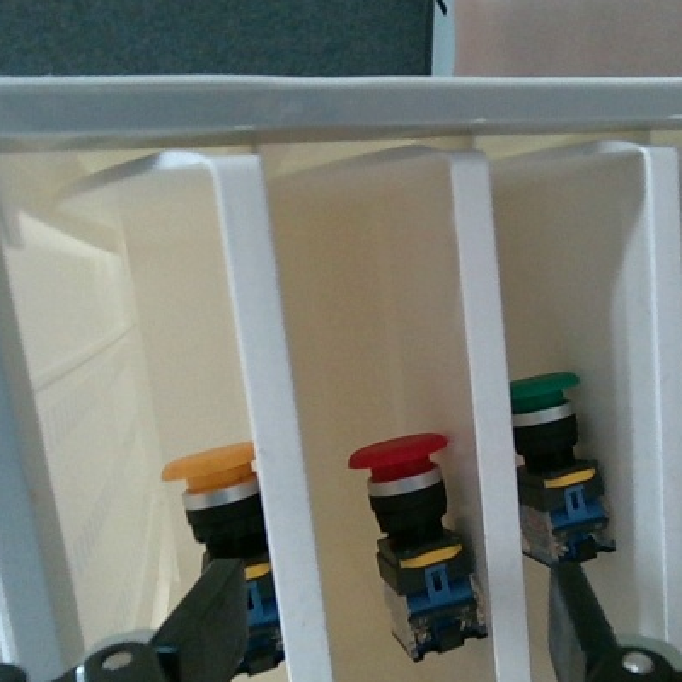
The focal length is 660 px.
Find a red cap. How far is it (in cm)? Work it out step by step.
Position in the image: (394, 459)
Edges: (352, 468), (440, 449)
Apparent span = √((440 − 352)² + (468 − 449)²) = 90 px
True span ≈ 3.3 cm
Depth = focal length × true span ÷ apparent span = 660 × 3.3 ÷ 90 = 24.2 cm
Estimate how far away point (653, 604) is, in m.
0.248
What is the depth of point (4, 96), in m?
0.147
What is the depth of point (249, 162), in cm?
16.3
